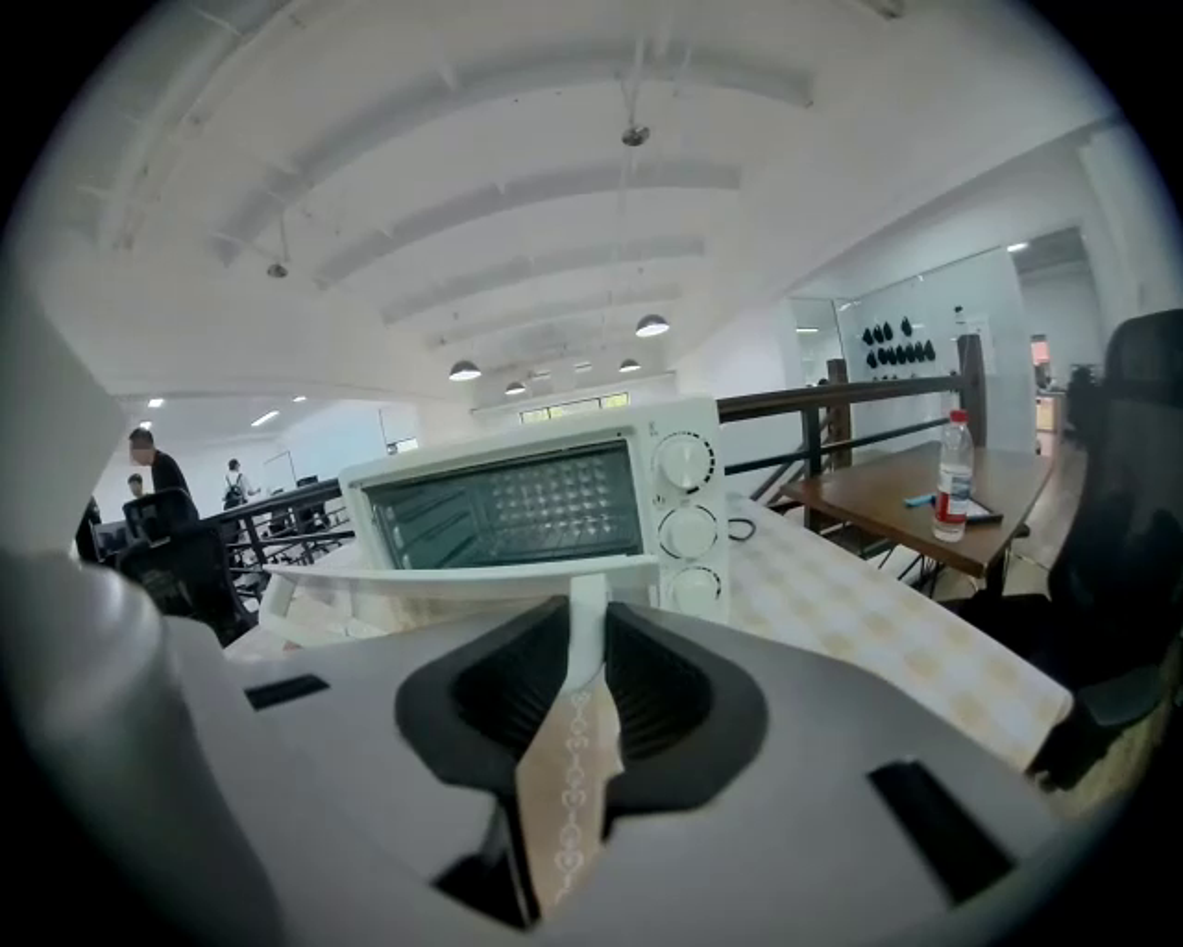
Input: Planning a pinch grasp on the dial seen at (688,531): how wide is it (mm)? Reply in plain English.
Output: The span of the dial seen at (688,531) from edge to edge is 50 mm.
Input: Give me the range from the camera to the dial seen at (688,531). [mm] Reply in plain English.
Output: Seen from the camera, the dial seen at (688,531) lies at a depth of 234 mm.
